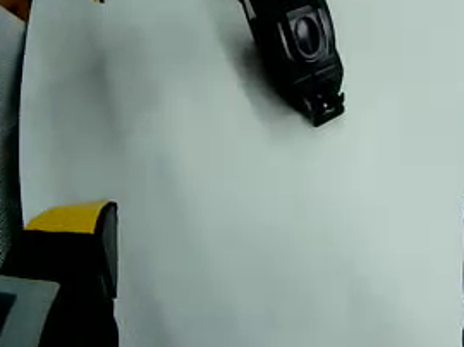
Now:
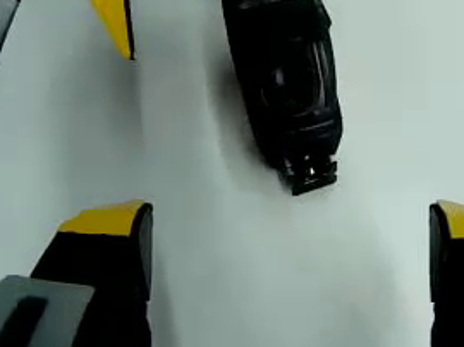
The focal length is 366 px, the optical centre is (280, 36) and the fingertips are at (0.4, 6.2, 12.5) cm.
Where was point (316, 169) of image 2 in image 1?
[328, 102]
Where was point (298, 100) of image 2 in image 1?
[309, 52]
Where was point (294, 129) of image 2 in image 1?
[308, 74]
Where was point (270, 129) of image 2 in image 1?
[291, 78]
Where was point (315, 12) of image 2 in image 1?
out of view
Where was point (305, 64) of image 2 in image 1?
[313, 25]
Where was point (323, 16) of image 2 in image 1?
out of view
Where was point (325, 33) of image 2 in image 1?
[323, 2]
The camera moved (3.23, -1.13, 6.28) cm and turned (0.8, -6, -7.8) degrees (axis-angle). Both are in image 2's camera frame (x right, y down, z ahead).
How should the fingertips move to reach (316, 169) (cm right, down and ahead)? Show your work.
In image 1: (328, 102)
Lens distortion: too large to triangulate
Depth ≈ 17.1 cm
Right of the camera ≈ 1.8 cm
Down from the camera ≈ 6.5 cm
Offset = (right, down, depth) − fingertips = (1.8, 6.5, 17.1) − (0.4, 6.2, 12.5) = (1.4, 0.3, 4.6) cm
Between the fingers? no
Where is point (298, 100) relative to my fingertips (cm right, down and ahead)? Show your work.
In image 1: (309, 52)
Lens distortion: small
Without the rotation = (309, 52) rotated by (-0.8, 6, 7.8) degrees = (345, 64)
Shift in x = 345 − 298 = 47 px
Pixels from centre = 345 − 280 = 65 px
Depth = (focal length × move right − pixels from centre × move ahead) / shift = (366 × 3.23 − 65 × 6.28) / 47 = (1182.18 − 408.2) / 47 = 773.98 / 47 = 16.5 cm
Right of the camera = (x − centre x) × depth / focal length = (298 − 280) × 16.5 / 366 = 0.8 cm
Down from the camera = (y − centre y) × depth / focal length = (100 − 36) × 16.5 / 366 = 2.9 cm
Offset = (right, down, depth) − fingertips = (0.8, 2.9, 16.5) − (0.4, 6.2, 12.5) = (0.4, -3.3, 4.0) cm
Between the fingers? no
